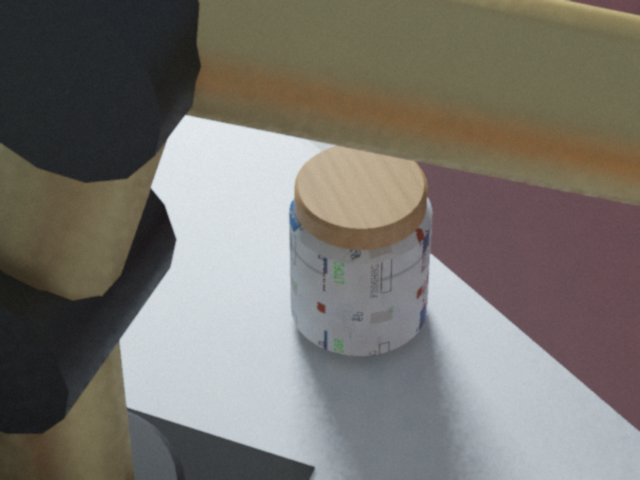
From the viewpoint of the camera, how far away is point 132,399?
1.048 metres

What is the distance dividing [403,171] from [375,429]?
132mm

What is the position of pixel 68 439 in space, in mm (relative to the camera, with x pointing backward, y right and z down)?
(-887, -110, 87)

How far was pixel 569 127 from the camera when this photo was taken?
71.3 cm

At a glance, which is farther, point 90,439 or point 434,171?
point 434,171

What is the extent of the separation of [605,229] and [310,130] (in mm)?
582

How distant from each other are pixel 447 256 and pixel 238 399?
1.410ft

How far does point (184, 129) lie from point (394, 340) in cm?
21.6

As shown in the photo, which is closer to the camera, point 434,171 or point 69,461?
point 69,461

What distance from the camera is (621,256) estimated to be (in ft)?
4.180

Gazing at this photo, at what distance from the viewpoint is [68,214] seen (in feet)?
2.534

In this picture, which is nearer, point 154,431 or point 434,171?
point 154,431

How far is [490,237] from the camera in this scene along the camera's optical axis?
139.1 centimetres

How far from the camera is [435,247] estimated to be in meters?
1.459

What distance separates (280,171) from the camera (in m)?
1.171

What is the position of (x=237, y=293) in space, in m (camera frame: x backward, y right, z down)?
(-1.102, -0.045, 0.029)

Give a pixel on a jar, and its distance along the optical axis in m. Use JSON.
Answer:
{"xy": [359, 251], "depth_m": 1.013}

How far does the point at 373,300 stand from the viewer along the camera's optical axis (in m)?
1.032
